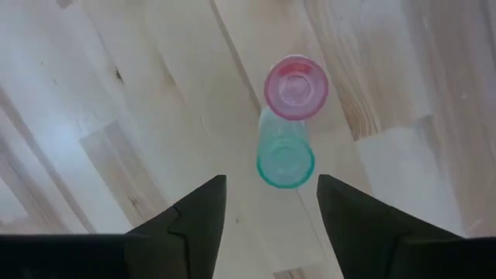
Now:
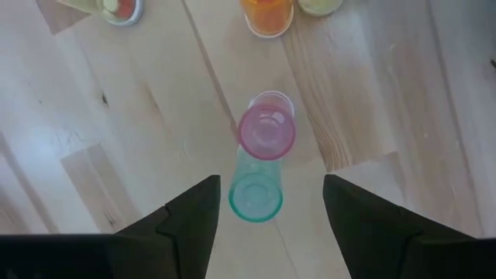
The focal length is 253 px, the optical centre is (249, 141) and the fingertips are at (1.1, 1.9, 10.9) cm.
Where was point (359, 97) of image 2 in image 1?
[389, 57]
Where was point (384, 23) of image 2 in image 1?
out of view
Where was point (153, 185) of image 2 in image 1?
[174, 164]
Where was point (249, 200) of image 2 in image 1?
[279, 164]
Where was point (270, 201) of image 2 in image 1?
[301, 164]
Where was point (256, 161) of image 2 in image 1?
[284, 124]
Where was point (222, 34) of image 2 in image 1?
out of view
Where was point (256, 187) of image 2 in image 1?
[285, 150]
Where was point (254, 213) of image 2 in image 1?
[284, 178]
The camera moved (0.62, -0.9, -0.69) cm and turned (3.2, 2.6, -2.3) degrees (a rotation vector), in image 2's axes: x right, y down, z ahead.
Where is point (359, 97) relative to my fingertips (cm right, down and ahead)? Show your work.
In image 1: (389, 57)
Lens distortion: small
With the camera's turn undone = (389, 57) rotated by (-3.2, -2.6, 2.3) degrees = (375, 79)
Shift in y = 79 − 97 = -18 px
Pixels from centre = 79 − 141 = -62 px
Depth = (focal length × move down − pixels from centre × move ahead) ÷ shift = (253 × (-0.9) − (-62) × (-0.69)) ÷ (-18) = (-227.7 − 42.78) ÷ (-18) = -270.48 ÷ (-18) = 15.0 cm
Right of the camera = (x − centre x) × depth ÷ focal length = (359 − 249) × 15.0 ÷ 253 = 6.5 cm
Down from the camera = (y − centre y) × depth ÷ focal length = (97 − 141) × 15.0 ÷ 253 = -2.6 cm
Offset = (right, down, depth) − fingertips = (6.5, -2.6, 15.0) − (1.1, 1.9, 10.9) = (5.4, -4.5, 4.1) cm
Between the fingers? no
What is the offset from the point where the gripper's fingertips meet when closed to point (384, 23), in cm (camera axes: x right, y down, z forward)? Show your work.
In image 1: out of view, so can't triangulate
Depth ≈ 13.6 cm
Right of the camera ≈ 7.4 cm
Down from the camera ≈ -6.4 cm
Offset = (right, down, depth) − fingertips = (7.4, -6.4, 13.6) − (1.1, 1.9, 10.9) = (6.3, -8.3, 2.7) cm
Between the fingers? no
